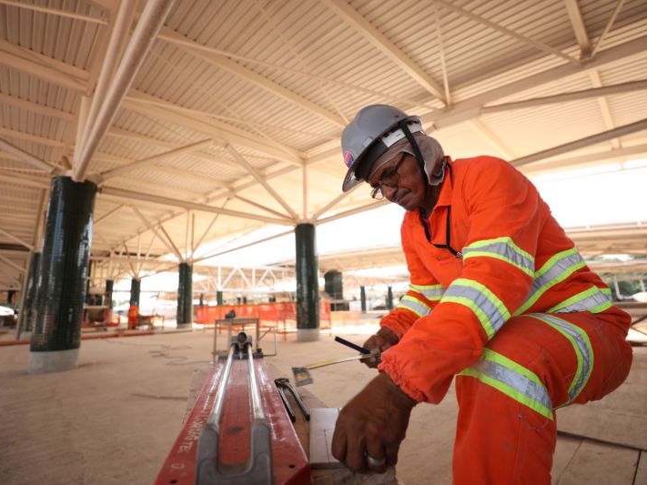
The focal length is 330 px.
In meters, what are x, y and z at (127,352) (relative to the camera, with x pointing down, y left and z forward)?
(3.40, 6.04, 10.25)

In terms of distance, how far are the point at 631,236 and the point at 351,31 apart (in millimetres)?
21909

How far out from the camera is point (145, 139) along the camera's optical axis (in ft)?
31.1

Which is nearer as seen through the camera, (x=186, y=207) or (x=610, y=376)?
(x=610, y=376)

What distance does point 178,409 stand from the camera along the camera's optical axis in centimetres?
431

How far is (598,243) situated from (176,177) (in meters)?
26.5

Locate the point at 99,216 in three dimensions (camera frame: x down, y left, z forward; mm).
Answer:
(-1468, 12402, 18385)

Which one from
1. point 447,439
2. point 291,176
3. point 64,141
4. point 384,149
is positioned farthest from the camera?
point 291,176

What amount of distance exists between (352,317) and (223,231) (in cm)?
1046

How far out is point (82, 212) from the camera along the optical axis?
8254 mm

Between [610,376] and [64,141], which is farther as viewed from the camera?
[64,141]

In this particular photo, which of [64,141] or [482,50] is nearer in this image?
[482,50]

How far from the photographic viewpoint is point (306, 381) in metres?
2.11

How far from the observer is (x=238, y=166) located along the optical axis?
12569 mm

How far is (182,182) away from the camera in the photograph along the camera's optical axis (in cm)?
1401

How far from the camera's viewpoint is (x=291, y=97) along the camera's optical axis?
28.2 ft

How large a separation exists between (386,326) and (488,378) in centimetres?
92

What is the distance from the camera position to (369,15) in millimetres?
6557

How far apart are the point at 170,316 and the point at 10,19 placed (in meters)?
39.6

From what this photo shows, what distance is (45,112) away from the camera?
8.93m

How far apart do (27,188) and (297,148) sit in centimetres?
1268

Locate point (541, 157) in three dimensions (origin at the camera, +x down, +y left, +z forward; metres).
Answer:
(-2.23, -5.76, 8.69)

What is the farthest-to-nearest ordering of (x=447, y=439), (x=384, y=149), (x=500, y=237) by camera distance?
(x=447, y=439), (x=384, y=149), (x=500, y=237)
